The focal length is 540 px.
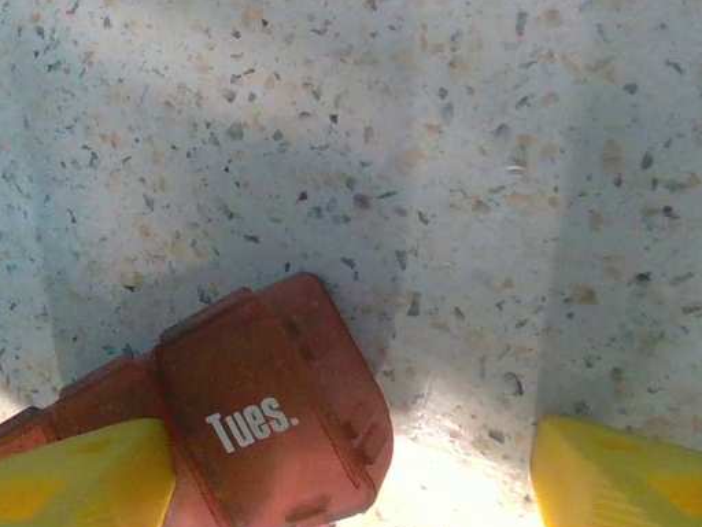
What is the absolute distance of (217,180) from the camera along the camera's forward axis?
0.11m

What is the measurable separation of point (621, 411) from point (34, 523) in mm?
85

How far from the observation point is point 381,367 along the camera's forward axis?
102mm

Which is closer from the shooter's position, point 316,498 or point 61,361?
point 316,498

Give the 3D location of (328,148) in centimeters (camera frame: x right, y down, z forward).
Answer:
(-0.4, -2.1, 9.8)

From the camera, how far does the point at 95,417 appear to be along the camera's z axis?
98 millimetres

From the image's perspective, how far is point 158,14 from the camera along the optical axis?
0.344 feet

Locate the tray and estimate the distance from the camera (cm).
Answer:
(265, 438), 8.6 cm

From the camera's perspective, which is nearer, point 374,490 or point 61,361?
point 374,490

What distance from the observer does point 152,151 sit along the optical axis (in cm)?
11.1

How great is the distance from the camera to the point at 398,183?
0.311ft

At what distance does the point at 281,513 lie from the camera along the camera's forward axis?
8.9 cm

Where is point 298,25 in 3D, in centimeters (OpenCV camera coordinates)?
(-1.0, -4.3, 9.6)

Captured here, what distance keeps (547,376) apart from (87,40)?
11.4 centimetres

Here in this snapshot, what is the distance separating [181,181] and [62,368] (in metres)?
0.06

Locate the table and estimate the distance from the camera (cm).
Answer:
(450, 115), 9.0 cm

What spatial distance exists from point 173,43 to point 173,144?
0.79 inches

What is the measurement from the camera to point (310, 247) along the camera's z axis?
4.05 inches

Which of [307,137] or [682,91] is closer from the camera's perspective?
[682,91]
